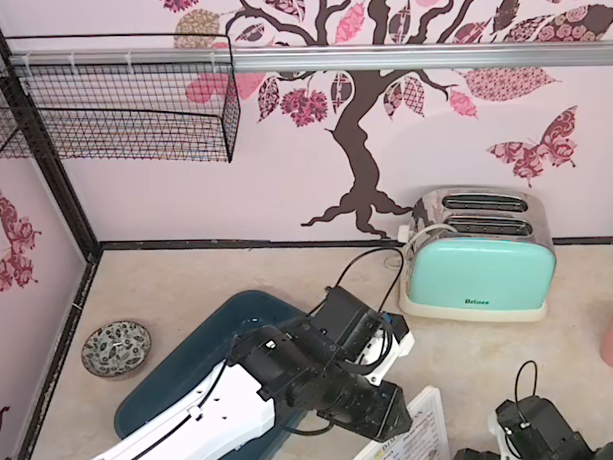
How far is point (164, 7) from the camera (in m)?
0.90
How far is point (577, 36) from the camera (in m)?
0.95
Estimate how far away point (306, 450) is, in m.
0.93
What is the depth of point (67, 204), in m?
1.14
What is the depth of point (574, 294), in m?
1.15
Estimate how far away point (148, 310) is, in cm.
113.3
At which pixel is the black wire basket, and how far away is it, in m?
(67, 97), 0.964 m
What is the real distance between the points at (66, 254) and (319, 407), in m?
0.83
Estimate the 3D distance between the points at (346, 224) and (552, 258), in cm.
44.4
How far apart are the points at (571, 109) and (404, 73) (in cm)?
32.5
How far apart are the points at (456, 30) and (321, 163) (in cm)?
34.5
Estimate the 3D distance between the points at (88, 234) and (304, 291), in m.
0.47
